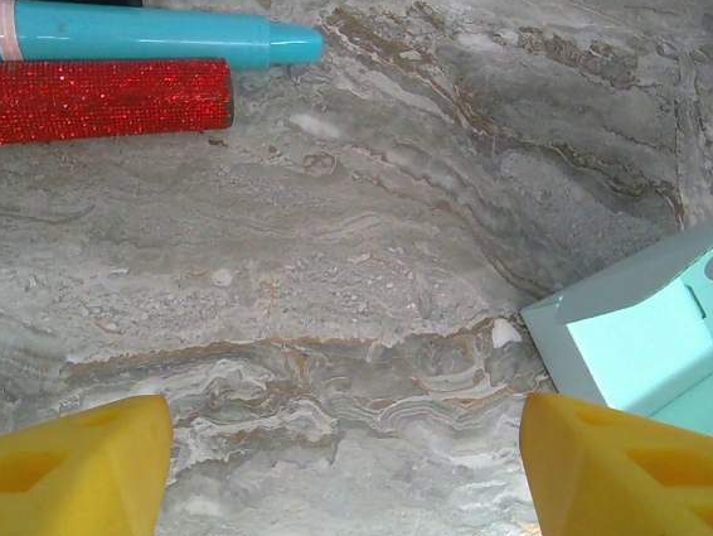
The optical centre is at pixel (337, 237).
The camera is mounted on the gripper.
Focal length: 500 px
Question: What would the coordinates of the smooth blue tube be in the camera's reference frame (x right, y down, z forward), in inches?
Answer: (-5.8, -4.2, 9.9)

